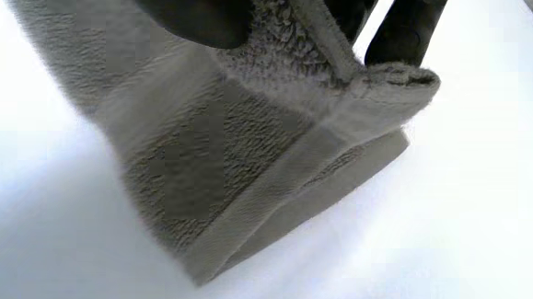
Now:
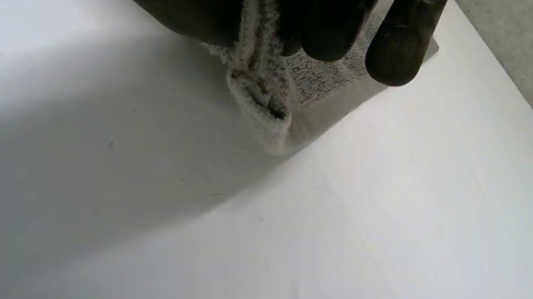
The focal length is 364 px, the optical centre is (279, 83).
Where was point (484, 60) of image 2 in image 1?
[506, 8]
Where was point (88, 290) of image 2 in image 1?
[76, 204]
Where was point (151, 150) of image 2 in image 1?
[122, 114]
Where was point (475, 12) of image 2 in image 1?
out of view
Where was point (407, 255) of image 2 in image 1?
[350, 193]
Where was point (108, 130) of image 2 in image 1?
[90, 101]
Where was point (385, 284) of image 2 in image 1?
[321, 214]
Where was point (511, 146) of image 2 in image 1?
[514, 97]
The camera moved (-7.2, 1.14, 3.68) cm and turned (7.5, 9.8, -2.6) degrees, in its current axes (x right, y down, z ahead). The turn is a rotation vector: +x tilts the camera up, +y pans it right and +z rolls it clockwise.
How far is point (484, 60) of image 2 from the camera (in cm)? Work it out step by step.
Match in image 1: (506, 8)
Lens distortion: small
With the camera's turn undone = (506, 8) rotated by (-7.5, -9.8, 2.6) degrees = (426, 69)
Parallax in x = 426 - 484 = -58 px
Pixels from centre = 426 - 279 = 147 px
Depth = (focal length × move right - pixels from centre × move ahead) / parallax = (364 × (-7.2) - 147 × 3.68) / (-58) = (-2620.8 - 540.96) / (-58) = -3161.76 / (-58) = 54.5 cm
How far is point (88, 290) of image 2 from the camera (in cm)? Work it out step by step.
Match in image 1: (76, 204)
Lens distortion: small
With the camera's turn undone = (76, 204) rotated by (-7.5, -9.8, 2.6) degrees = (-39, 267)
Parallax in x = -39 - 88 = -127 px
Pixels from centre = -39 - 279 = -318 px
Depth = (focal length × move right - pixels from centre × move ahead) / parallax = (364 × (-7.2) - (-318) × 3.68) / (-127) = (-2620.8 - (-1170.24)) / (-127) = -1450.56 / (-127) = 11.4 cm
